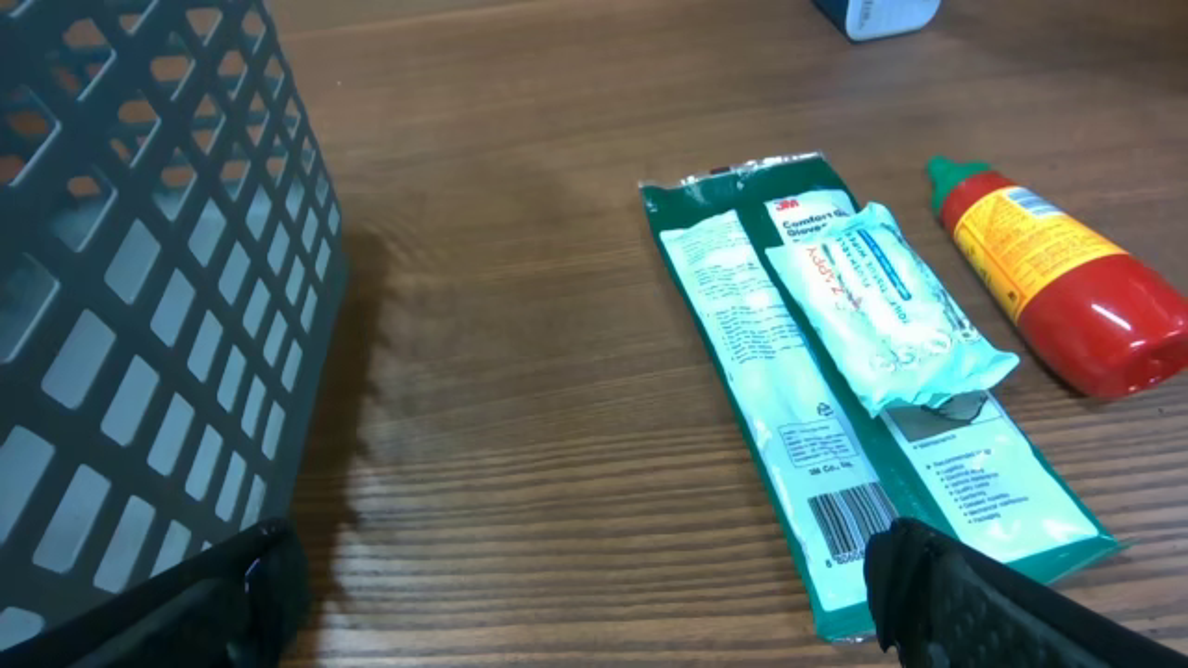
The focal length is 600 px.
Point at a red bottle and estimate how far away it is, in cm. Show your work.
Location: (1058, 279)
Edges: (1017, 327), (1085, 225)
Size in pixels = sqrt((1085 - 1017)**2 + (327 - 225)**2) = 123 px
True size ~ 6.1 cm
Depth = focal length * true size / size in pixels = 600 * 6.1 / 123 = 29.8 cm
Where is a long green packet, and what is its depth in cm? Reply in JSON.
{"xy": [745, 334], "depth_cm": 33.6}
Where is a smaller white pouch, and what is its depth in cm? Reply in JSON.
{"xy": [891, 305], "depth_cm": 30.9}
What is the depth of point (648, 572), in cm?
27.9
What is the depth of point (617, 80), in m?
0.52
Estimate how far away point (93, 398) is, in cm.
16.7
